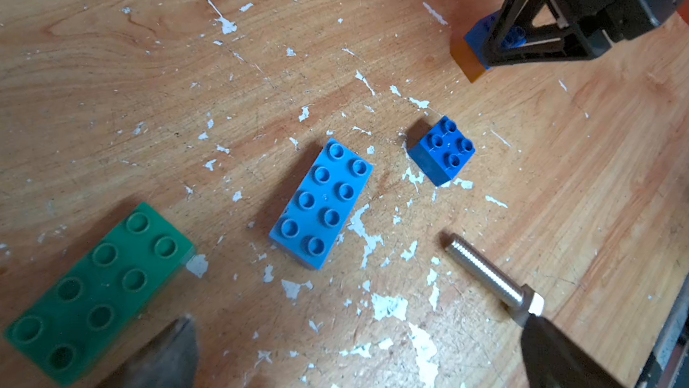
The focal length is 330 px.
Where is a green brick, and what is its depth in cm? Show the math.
Pixel: (100, 294)
Opposite edges: (75, 265), (128, 322)
Apparent size = √((128 - 75)² + (322 - 265)²) = 78 px
Physical size ≈ 3.2 cm
Distance from the camera = focal length · physical size / apparent size = 330 · 3.2 / 78 = 13.5 cm
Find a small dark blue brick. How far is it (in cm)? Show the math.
Pixel: (441, 150)
Opposite edges: (423, 172), (462, 134)
Apparent size = √((462 - 423)² + (172 - 134)²) = 54 px
Physical size ≈ 3.7 cm
Distance from the camera = focal length · physical size / apparent size = 330 · 3.7 / 54 = 22.6 cm
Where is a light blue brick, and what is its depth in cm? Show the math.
Pixel: (320, 203)
Opposite edges: (292, 255), (354, 152)
Apparent size = √((354 - 292)² + (255 - 152)²) = 120 px
Physical size ≈ 6.5 cm
Distance from the camera = focal length · physical size / apparent size = 330 · 6.5 / 120 = 17.9 cm
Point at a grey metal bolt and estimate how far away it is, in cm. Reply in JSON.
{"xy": [489, 276], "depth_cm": 20.5}
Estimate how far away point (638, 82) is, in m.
0.356
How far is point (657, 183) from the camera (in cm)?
30.8
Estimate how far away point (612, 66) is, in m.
0.351
